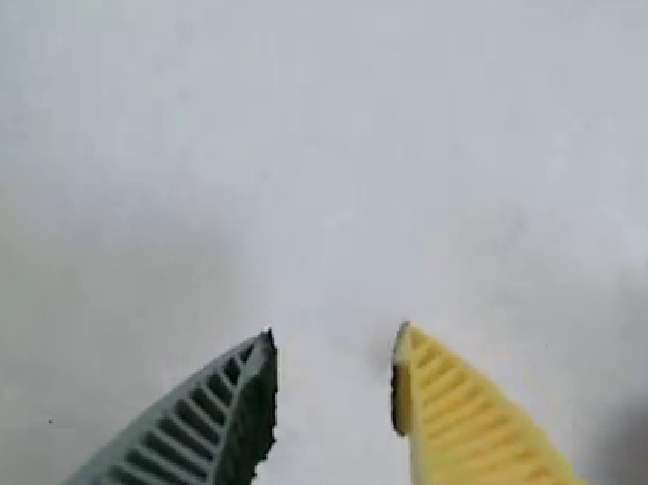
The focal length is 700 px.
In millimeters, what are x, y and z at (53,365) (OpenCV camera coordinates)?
(-70, 32, 182)

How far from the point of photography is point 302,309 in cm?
19.5

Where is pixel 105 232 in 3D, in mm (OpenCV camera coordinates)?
(-60, -3, 192)

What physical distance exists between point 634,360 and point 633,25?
11.1 cm

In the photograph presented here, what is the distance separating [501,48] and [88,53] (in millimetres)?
128

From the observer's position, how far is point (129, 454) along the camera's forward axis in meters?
0.097

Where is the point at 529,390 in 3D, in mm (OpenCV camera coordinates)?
(58, 41, 196)

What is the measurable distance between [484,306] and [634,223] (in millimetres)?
55

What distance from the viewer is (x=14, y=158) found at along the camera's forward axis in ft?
0.639

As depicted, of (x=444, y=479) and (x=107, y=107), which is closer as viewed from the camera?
(x=444, y=479)

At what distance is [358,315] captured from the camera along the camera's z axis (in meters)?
0.196

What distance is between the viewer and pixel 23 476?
17.5cm

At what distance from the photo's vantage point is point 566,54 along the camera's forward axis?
22.5cm

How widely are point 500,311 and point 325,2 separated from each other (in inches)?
4.32

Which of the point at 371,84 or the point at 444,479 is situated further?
the point at 371,84

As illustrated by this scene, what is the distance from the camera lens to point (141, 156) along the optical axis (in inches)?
7.84

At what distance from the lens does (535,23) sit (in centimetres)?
22.7

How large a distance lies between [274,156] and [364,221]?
0.033 metres

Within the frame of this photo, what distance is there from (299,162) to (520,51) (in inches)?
3.22

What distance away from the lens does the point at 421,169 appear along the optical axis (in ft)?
0.690
